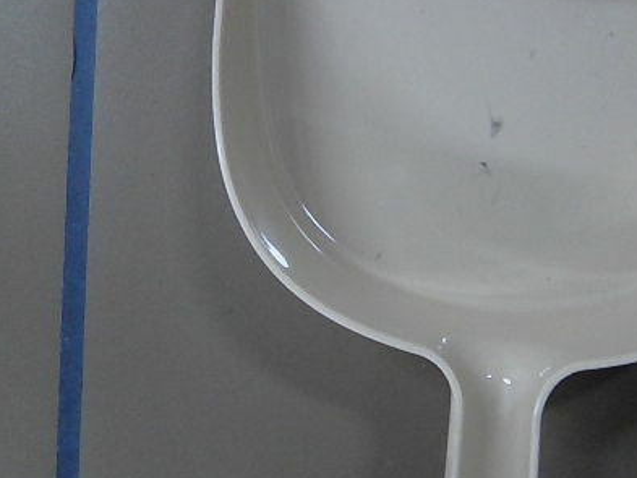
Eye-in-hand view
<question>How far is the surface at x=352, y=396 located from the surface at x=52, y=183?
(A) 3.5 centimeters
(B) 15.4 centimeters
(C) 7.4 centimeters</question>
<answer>(B)</answer>
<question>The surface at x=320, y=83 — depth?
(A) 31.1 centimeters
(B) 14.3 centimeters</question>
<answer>(A)</answer>
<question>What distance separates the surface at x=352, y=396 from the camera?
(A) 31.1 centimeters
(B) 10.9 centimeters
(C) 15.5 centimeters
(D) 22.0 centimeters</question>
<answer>(A)</answer>
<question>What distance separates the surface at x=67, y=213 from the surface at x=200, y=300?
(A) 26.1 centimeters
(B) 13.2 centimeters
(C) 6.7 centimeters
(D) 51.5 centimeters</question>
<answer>(C)</answer>
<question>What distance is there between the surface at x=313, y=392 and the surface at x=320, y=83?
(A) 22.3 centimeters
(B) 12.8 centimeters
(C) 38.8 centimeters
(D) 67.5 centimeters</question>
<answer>(B)</answer>
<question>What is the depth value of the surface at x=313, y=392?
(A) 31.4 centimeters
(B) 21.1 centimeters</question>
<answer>(A)</answer>
